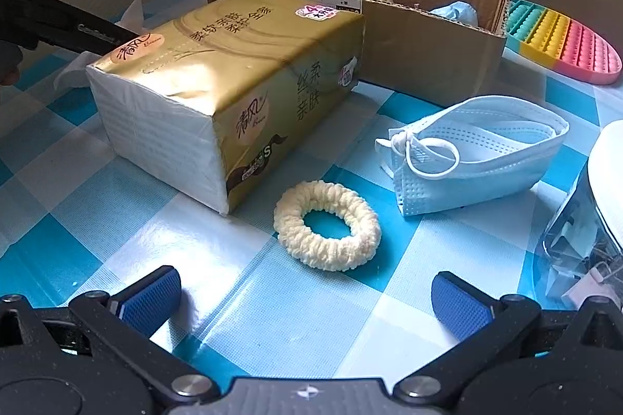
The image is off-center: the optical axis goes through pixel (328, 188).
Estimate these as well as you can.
Estimate the camera-relative 3D coordinates of the cream scrunchie. Units: inches. Axes: x right, y forward, z up.
(0.2, 6.0, -1.1)

Estimate the offset from the camera to the blue face mask in inches, expressed along x right, y forward, z up.
(3.1, 6.4, 0.6)

